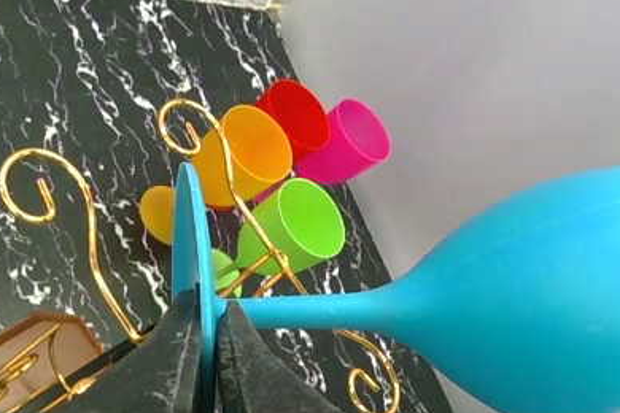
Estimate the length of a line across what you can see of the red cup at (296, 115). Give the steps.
Real size ≈ 8.4 cm
Endpoints: (274, 82), (319, 148)
Size in pixels = √((319 - 274)² + (148 - 82)²) = 80 px
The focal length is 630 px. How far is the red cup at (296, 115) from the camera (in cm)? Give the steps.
Distance from the camera = focal length · real size / size in pixels = 630 · 8.4 / 80 = 66.2 cm
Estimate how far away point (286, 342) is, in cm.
73.4
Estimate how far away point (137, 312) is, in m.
0.63
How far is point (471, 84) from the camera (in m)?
0.82
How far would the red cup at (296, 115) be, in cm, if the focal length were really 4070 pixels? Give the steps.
Distance from the camera = focal length · real size / size in pixels = 4070 · 8.4 / 80 = 427.4 cm
